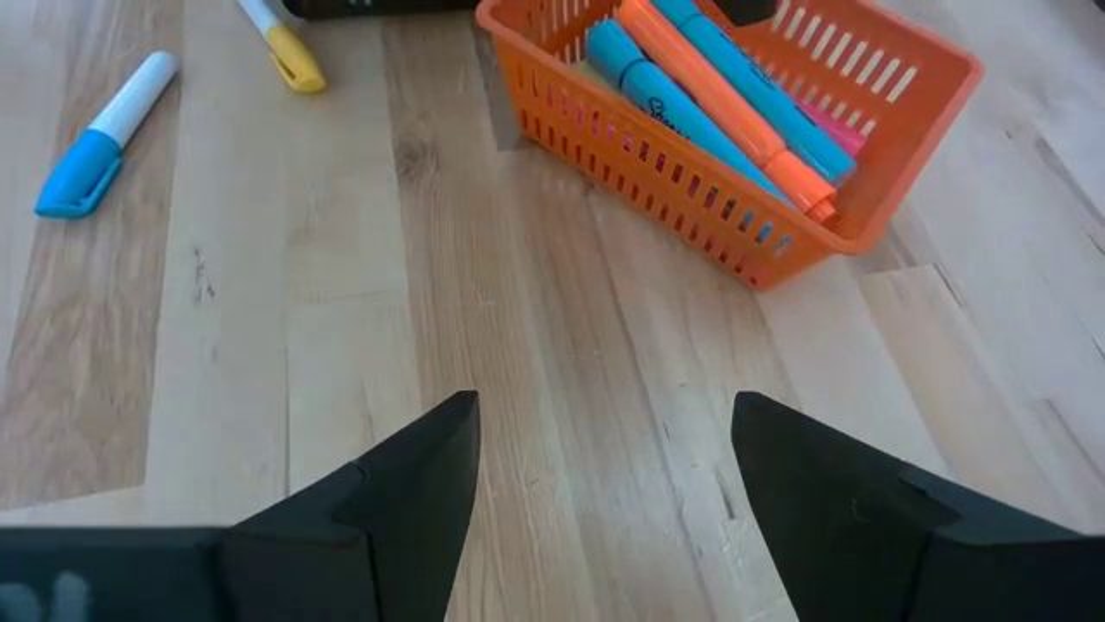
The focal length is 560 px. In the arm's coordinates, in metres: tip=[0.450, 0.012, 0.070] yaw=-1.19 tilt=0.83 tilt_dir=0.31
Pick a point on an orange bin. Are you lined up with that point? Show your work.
Orange bin: at (853, 61)
Going straight down, the gripper lands at: (567, 483)
Error right in the picture: about 0.114 m
Error up in the picture: about 0.162 m
Picture right, in the arm's axes = (cos(yaw), sin(yaw)) = (cos(-1.19), sin(-1.19)) = (0.372, -0.928)
Picture up, in the arm's axes = (-sin(yaw), cos(yaw)) = (0.928, 0.372)
Move = error right * picture right + error up * picture up = 0.114 * (0.372, -0.928) + 0.162 * (0.928, 0.372) = (0.193, -0.046) m
Goal = tip + move = (0.450, 0.012) + (0.193, -0.046) = (0.643, -0.034) m
Distance to move = sqrt(0.193^2 + (-0.046)^2) = 0.198 m
Lined up (within 0.02 m)? 0.198 >= 0.02, so no
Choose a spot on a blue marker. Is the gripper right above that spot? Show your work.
Blue marker: at (812, 144)
Going straight down, the gripper lands at: (567, 483)
Error right in the picture: about 0.087 m
Error up in the picture: about 0.116 m
Picture right, in the arm's axes = (cos(yaw), sin(yaw)) = (cos(-1.19), sin(-1.19)) = (0.372, -0.928)
Picture up, in the arm's axes = (-sin(yaw), cos(yaw)) = (0.928, 0.372)
Move = error right * picture right + error up * picture up = 0.087 * (0.372, -0.928) + 0.116 * (0.928, 0.372) = (0.140, -0.038) m
Goal = tip + move = (0.450, 0.012) + (0.140, -0.038) = (0.590, -0.026) m
Distance to move = sqrt(0.140^2 + (-0.038)^2) = 0.145 m
Lined up (within 0.02 m)? 0.145 >= 0.02, so no
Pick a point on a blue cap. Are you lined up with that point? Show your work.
Blue cap: at (90, 165)
Going straight down, the gripper lands at: (567, 483)
Error right in the picture: about -0.183 m
Error up in the picture: about 0.113 m
Picture right, in the arm's axes = (cos(yaw), sin(yaw)) = (cos(-1.19), sin(-1.19)) = (0.372, -0.928)
Picture up, in the arm's axes = (-sin(yaw), cos(yaw)) = (0.928, 0.372)
Move = error right * picture right + error up * picture up = -0.183 * (0.372, -0.928) + 0.113 * (0.928, 0.372) = (0.037, 0.212) m
Goal = tip + move = (0.450, 0.012) + (0.037, 0.212) = (0.487, 0.224) m
Distance to move = sqrt(0.037^2 + 0.212^2) = 0.215 m
Lined up (within 0.02 m)? 0.215 >= 0.02, so no
